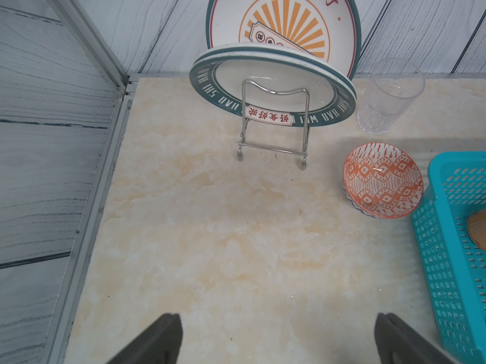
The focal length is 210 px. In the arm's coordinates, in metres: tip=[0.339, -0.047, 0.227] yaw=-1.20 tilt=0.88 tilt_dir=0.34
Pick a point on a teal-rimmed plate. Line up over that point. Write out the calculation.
Teal-rimmed plate: pixel (211, 88)
Where the gripper would land: (266, 305)
Error right in the picture ~ -0.076 m
Error up in the picture ~ 0.242 m
Picture right, in the arm's axes = (cos(yaw), sin(yaw)) = (cos(-1.20), sin(-1.20)) = (0.362, -0.932)
Picture up, in the arm's axes = (-sin(yaw), cos(yaw)) = (0.932, 0.362)
Move = error right * picture right + error up * picture up = -0.076 * (0.362, -0.932) + 0.242 * (0.932, 0.362) = (0.198, 0.158) m
New position = tip + move = (0.339, -0.047) + (0.198, 0.158) = (0.537, 0.111) m
Distance to move = sqrt(0.198**2 + 0.158**2) = 0.253 m
Lined up before moving (within 0.02 m)? 0.253 >= 0.02, so no
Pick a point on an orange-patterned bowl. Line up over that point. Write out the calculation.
Orange-patterned bowl: pixel (382, 179)
Where the gripper would land: (266, 305)
Error right in the picture ~ 0.190 m
Error up in the picture ~ 0.175 m
Picture right, in the arm's axes = (cos(yaw), sin(yaw)) = (cos(-1.20), sin(-1.20)) = (0.362, -0.932)
Picture up, in the arm's axes = (-sin(yaw), cos(yaw)) = (0.932, 0.362)
Move = error right * picture right + error up * picture up = 0.190 * (0.362, -0.932) + 0.175 * (0.932, 0.362) = (0.232, -0.114) m
New position = tip + move = (0.339, -0.047) + (0.232, -0.114) = (0.571, -0.161) m
Distance to move = sqrt(0.232**2 + (-0.114)**2) = 0.258 m
Lined up before moving (within 0.02 m)? 0.258 >= 0.02, so no
